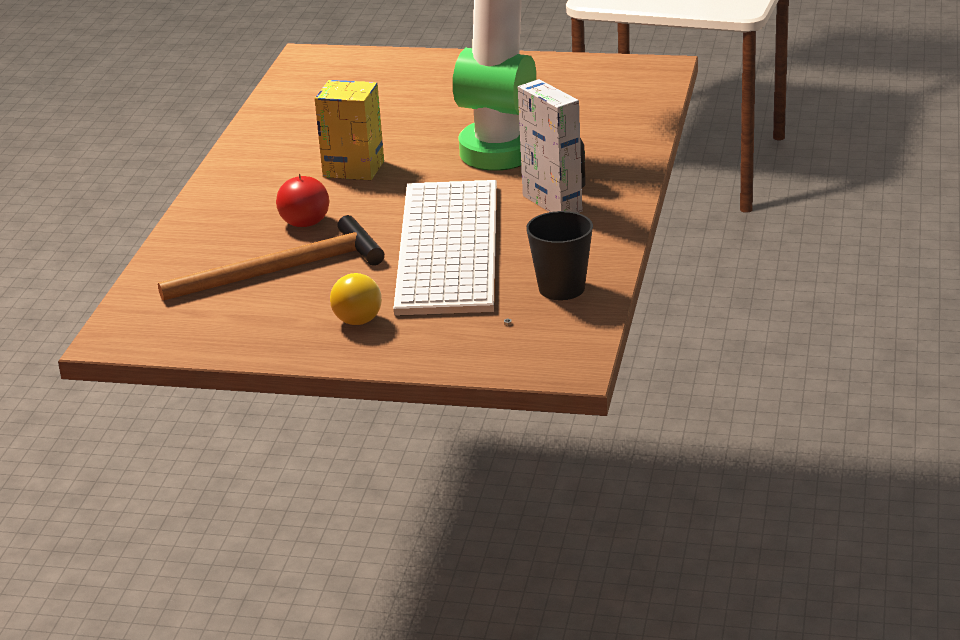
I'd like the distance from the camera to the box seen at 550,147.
271 cm
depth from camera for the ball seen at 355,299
248 cm
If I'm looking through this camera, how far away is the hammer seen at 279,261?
264 cm
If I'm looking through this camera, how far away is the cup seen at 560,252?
250 cm
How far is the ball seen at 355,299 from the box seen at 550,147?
40 cm
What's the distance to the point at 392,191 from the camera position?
285 cm
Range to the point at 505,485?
351 cm
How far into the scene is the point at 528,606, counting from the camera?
322 cm
